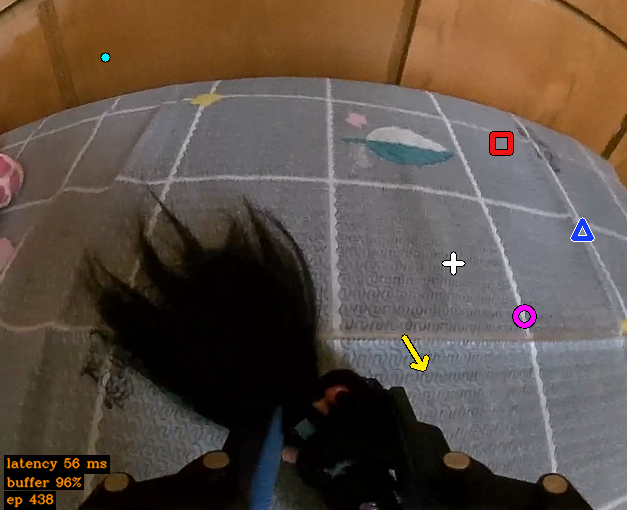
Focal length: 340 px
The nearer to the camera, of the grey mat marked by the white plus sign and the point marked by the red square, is the grey mat marked by the white plus sign.
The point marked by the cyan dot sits 27.6 cm from the camera.
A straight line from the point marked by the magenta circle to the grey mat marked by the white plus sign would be 5.1 cm long.
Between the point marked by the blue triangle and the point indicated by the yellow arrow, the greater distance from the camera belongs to the point marked by the blue triangle.
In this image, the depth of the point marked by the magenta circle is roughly 15.9 cm.
